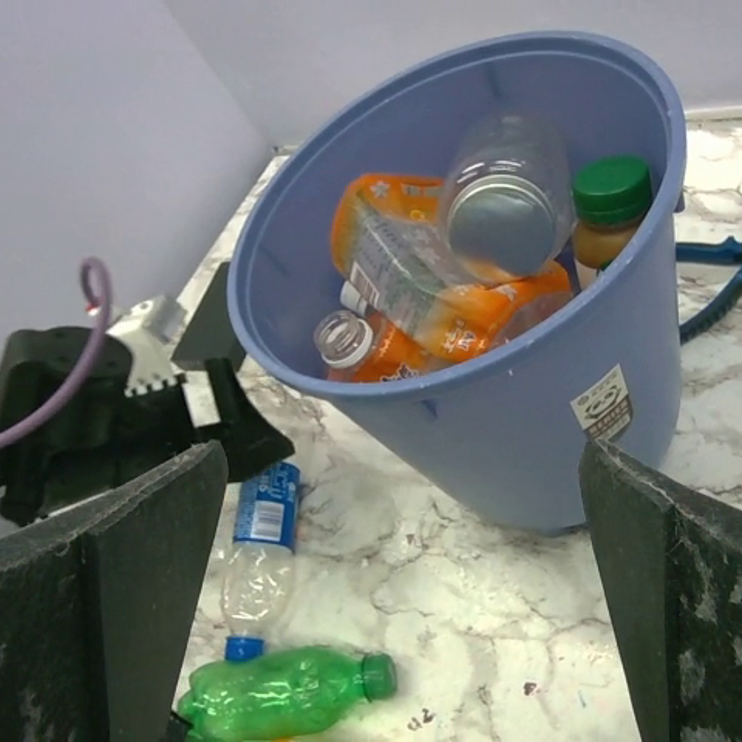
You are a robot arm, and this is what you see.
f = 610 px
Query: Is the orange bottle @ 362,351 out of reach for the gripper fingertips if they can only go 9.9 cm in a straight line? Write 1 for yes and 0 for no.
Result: 1
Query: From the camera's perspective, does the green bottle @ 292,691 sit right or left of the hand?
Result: left
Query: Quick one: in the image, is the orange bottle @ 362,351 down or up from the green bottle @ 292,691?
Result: up
